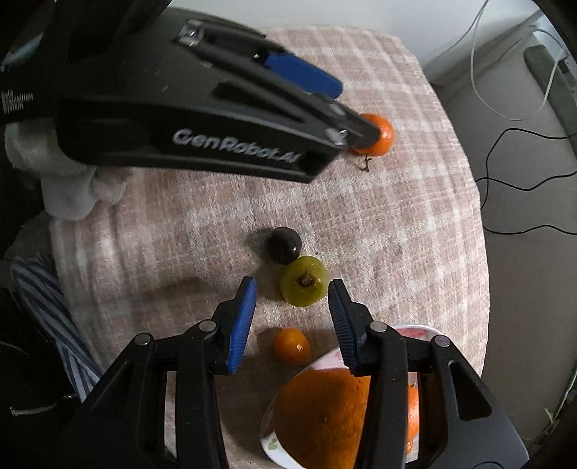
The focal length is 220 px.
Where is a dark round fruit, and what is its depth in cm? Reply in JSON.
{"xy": [284, 244], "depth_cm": 13.9}
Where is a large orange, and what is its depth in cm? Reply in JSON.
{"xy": [317, 414], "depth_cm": 7.4}
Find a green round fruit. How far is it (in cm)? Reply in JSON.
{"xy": [305, 281], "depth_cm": 12.8}
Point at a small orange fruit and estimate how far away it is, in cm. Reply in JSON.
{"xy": [292, 344], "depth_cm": 13.2}
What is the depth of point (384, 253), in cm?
16.5
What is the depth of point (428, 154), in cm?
18.0
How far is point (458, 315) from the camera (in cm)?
17.3
